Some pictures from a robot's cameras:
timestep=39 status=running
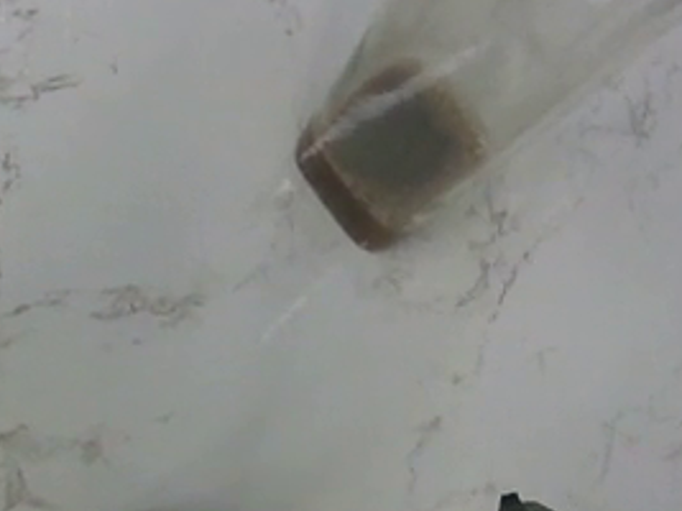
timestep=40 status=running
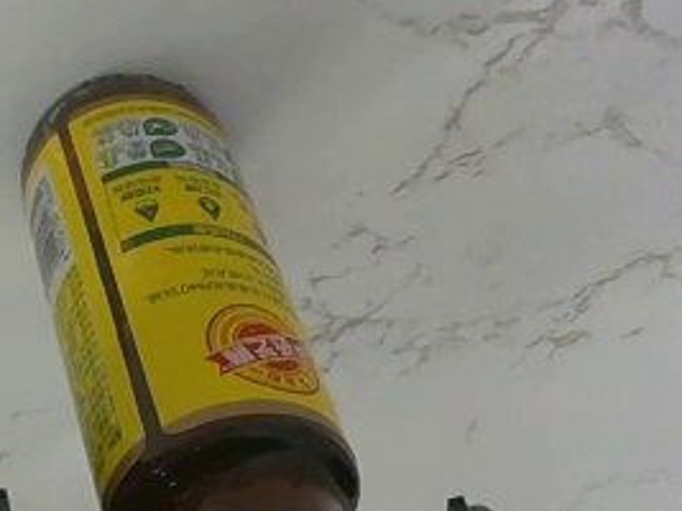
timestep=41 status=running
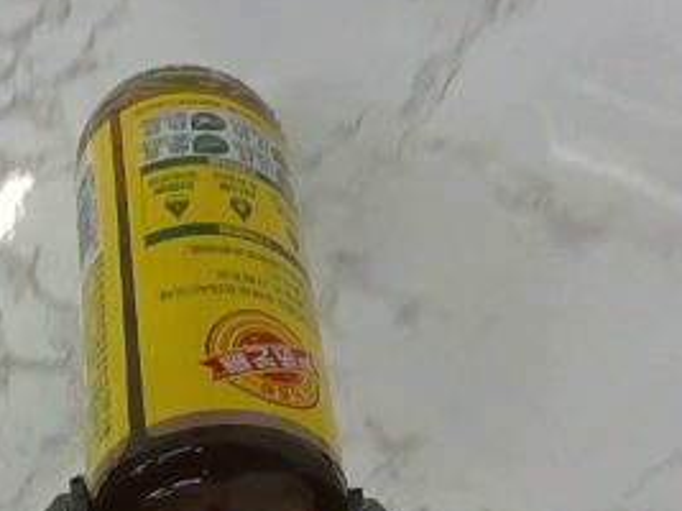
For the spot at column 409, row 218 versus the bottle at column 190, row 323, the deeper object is the spot at column 409, row 218.
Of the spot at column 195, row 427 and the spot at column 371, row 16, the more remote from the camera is the spot at column 371, row 16.
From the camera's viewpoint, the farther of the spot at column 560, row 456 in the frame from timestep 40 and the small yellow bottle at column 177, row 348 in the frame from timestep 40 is the spot at column 560, row 456 in the frame from timestep 40.
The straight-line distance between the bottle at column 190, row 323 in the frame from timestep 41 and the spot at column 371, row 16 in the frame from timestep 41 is 17.9 centimeters.
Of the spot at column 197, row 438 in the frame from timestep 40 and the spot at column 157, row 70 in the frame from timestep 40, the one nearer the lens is the spot at column 197, row 438 in the frame from timestep 40.
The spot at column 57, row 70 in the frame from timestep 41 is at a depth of 28.7 centimeters.
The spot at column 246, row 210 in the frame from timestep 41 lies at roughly 16.6 centimeters from the camera.
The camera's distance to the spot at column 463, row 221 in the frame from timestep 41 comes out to 32.5 centimeters.
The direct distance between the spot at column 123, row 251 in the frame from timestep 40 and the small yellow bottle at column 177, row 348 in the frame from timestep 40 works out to 2.5 centimeters.
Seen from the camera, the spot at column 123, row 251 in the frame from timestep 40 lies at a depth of 15.9 centimeters.
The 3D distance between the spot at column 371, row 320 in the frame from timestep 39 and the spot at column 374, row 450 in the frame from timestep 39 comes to 4.8 centimeters.
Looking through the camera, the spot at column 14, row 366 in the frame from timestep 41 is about 30.8 centimeters away.
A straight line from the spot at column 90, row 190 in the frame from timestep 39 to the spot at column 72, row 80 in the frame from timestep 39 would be 4.2 centimeters long.
